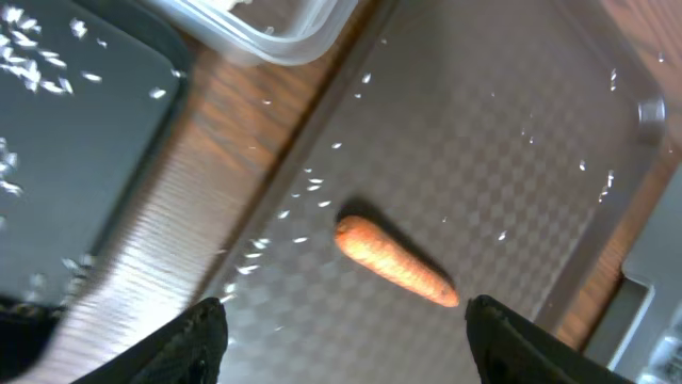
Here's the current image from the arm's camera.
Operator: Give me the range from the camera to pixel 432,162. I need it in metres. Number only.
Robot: 0.257
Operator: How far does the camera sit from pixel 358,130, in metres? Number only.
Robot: 0.233
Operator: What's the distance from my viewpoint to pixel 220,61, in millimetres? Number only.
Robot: 200
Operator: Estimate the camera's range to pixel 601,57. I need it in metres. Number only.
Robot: 0.296
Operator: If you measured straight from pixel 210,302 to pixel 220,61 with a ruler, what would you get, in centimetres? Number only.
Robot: 15.8
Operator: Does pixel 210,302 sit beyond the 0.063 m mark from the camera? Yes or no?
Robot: yes
